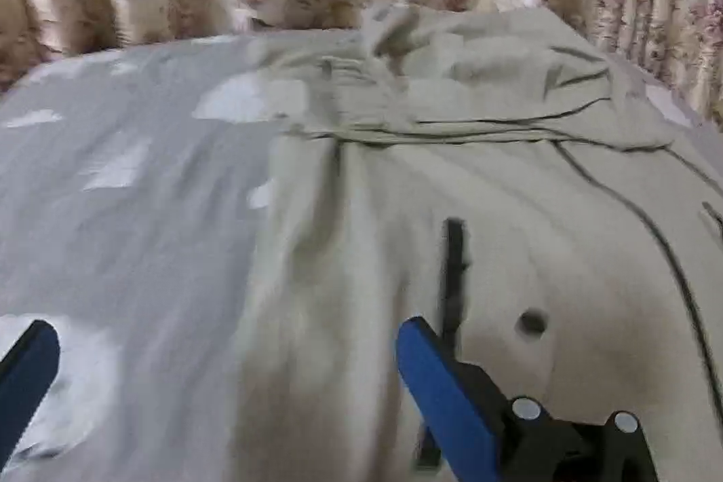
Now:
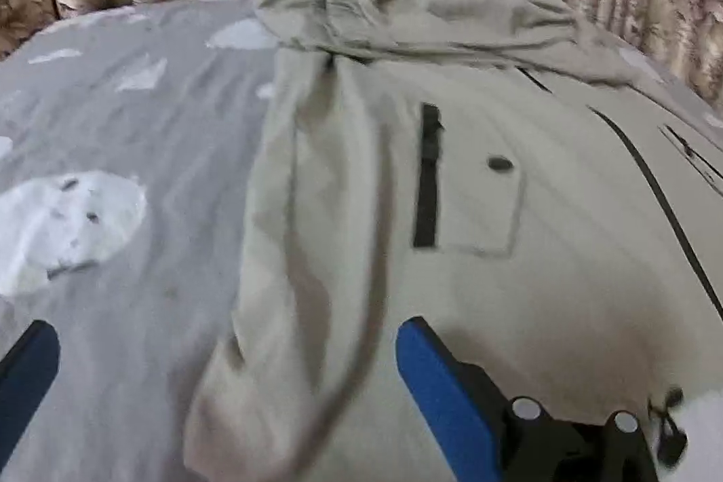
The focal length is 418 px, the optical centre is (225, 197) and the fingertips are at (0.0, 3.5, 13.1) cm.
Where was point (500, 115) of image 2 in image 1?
[533, 227]
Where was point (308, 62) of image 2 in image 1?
[311, 155]
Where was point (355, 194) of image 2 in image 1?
[359, 383]
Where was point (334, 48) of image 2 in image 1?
[341, 134]
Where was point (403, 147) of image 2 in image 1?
[421, 297]
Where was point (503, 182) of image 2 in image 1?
[536, 350]
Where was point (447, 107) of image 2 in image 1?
[472, 221]
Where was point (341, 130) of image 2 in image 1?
[347, 265]
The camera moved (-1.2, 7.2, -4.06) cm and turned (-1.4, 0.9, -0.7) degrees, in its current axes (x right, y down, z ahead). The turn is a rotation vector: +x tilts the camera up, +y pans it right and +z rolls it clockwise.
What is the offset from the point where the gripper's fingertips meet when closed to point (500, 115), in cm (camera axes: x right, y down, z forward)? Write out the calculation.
In image 1: (533, 227)
Lens distortion: too large to triangulate
Estimated depth ≈ 23.4 cm
Right of the camera ≈ 18.6 cm
Down from the camera ≈ -5.6 cm
From the fingertips = (right, down, depth) - fingertips = (18.6, -5.6, 23.4) - (0.0, 3.5, 13.1) = (18.6, -9.1, 10.3) cm
Between the fingers? no
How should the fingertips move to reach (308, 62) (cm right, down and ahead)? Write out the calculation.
In image 1: (311, 155)
Lens distortion: too large to triangulate
Estimated depth ≈ 30.2 cm
Right of the camera ≈ 6.3 cm
Down from the camera ≈ -10.3 cm
From the fingertips = (right, down, depth) - fingertips = (6.3, -10.3, 30.2) - (0.0, 3.5, 13.1) = (6.3, -13.8, 17.1) cm
Between the fingers? no
